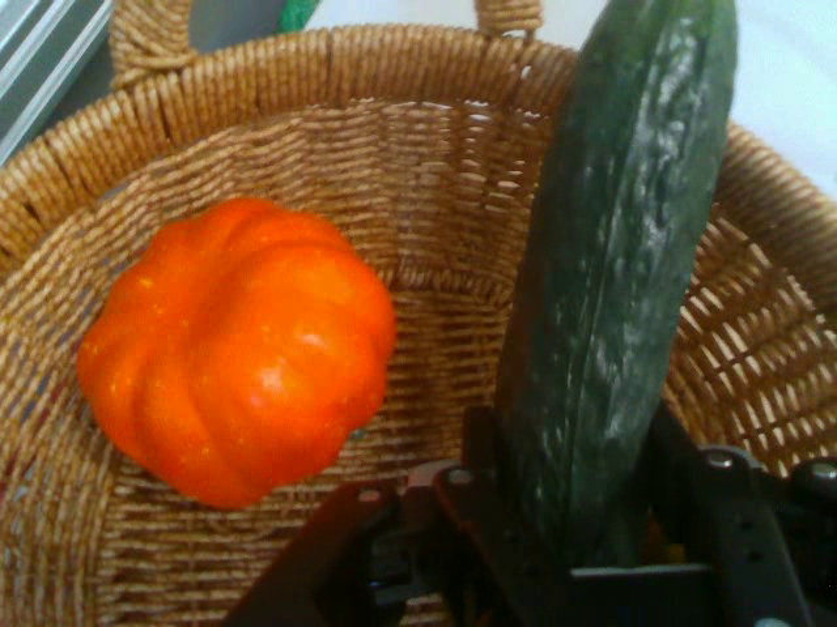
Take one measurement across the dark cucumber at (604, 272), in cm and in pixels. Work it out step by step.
Physical span: about 3.0 cm
Edge pixels: (525, 255), (684, 289)
Span in the image = sqrt((684 - 525)^2 + (289 - 255)^2) = 163 px
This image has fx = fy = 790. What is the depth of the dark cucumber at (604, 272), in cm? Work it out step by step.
Distance from the camera = focal length * physical span / span in the image = 790 * 3.0 / 163 = 14.5 cm
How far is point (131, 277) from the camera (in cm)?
20.0
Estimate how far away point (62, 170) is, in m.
0.196
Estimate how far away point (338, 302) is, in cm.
18.7
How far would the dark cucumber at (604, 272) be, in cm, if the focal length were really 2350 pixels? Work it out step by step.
Distance from the camera = focal length * physical span / span in the image = 2350 * 3.0 / 163 = 43.3 cm
